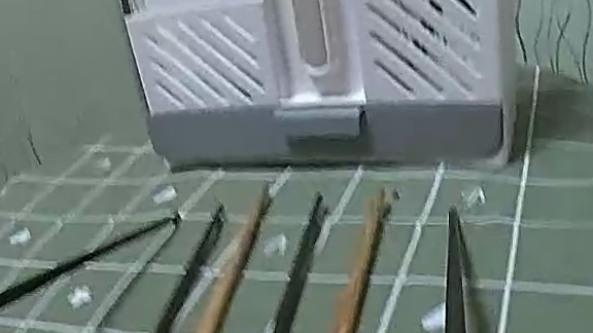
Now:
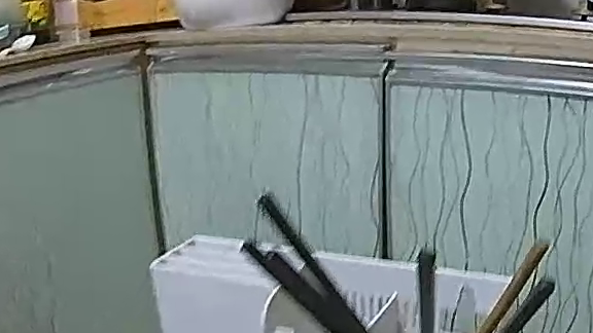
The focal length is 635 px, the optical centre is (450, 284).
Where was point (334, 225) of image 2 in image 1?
out of view
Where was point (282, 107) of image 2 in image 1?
out of view
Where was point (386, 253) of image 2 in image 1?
out of view
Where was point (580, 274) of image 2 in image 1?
out of view
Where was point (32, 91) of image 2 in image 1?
out of view
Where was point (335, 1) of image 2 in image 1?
out of view
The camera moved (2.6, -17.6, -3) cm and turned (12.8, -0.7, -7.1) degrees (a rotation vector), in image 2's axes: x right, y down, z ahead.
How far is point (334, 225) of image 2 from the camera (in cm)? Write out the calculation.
Same point in image 1: out of view, so can't triangulate
Estimated depth: about 82.3 cm
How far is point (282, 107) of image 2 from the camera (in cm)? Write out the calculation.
Same point in image 1: out of view, so can't triangulate
Estimated depth: about 79.2 cm
